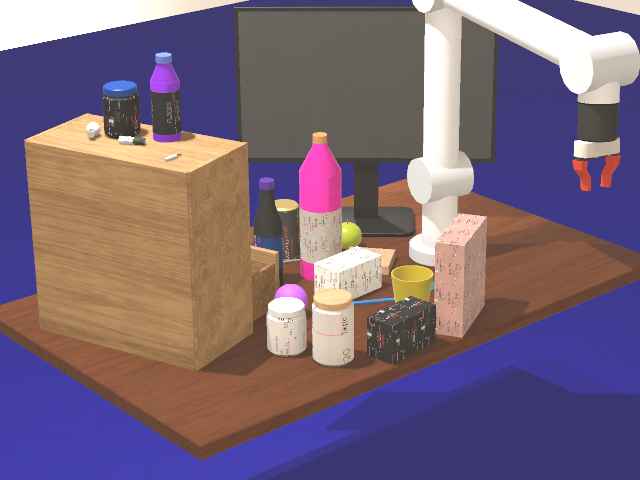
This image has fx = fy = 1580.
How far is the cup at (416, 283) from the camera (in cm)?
311.8
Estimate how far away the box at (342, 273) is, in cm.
341.9
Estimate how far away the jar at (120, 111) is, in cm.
301.4
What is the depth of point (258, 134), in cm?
355.2
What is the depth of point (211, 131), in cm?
649.2
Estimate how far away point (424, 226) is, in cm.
339.8
